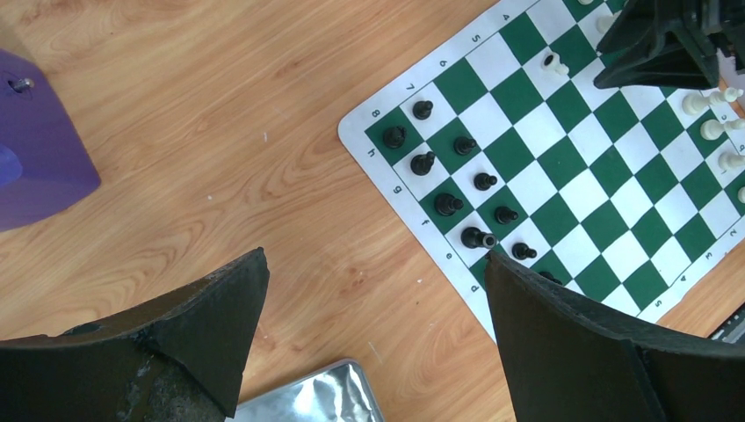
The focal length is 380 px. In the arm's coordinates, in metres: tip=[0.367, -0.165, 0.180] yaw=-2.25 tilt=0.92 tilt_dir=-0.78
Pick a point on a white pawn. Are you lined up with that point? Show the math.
White pawn: pixel (712, 127)
Spot straight below the gripper: (347, 240)
Gap right in the picture ≈ 0.355 m
Gap up in the picture ≈ 0.112 m
Picture right, in the arm's axes = (cos(yaw), sin(yaw)) = (cos(-2.25), sin(-2.25)) = (-0.628, -0.778)
Picture up, in the arm's axes = (-sin(yaw), cos(yaw)) = (0.778, -0.628)
Move = gap right · picture right + gap up · picture up = 0.355 · (-0.628, -0.778) + 0.112 · (0.778, -0.628) = (-0.136, -0.347) m
Target = tip + move = (0.367, -0.165) + (-0.136, -0.347) = (0.231, -0.512) m
Length of the move = √((-0.136)² + (-0.347)²) = 0.373 m
Lined up (within 0.02 m)? 0.373 ≥ 0.02, so no
